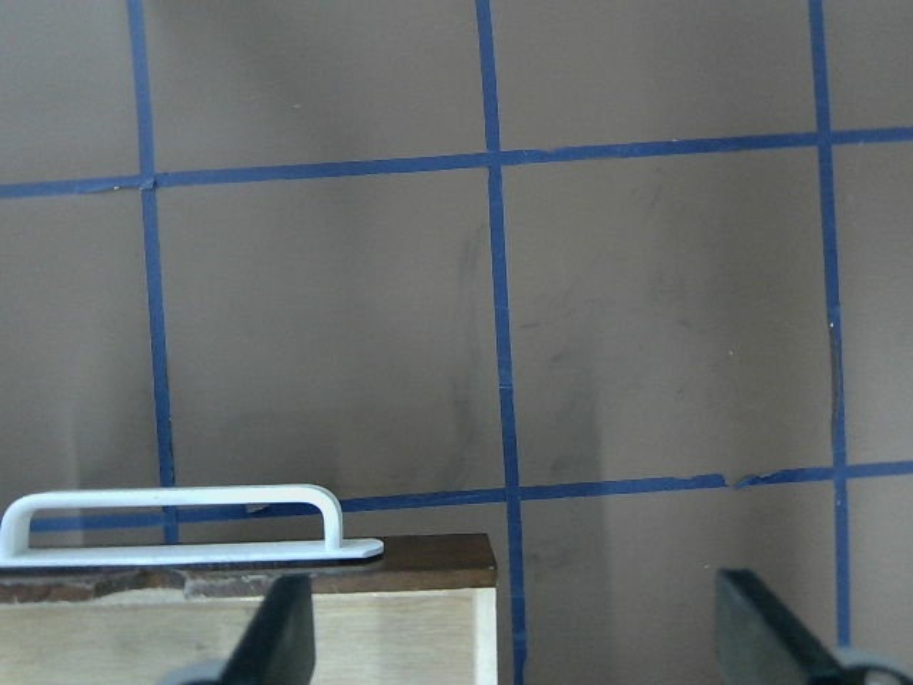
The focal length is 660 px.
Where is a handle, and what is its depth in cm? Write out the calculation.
Location: (17, 552)
Edge pixels: (189, 488), (191, 563)
Span in the image = sqrt((191 - 189)^2 + (563 - 488)^2) = 75 px
True span: about 3.5 cm
Depth = focal length * true span / span in the image = 660 * 3.5 / 75 = 30.8 cm
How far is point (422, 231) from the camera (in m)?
0.469
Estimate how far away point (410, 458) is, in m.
0.473
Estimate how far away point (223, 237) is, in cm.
46.6
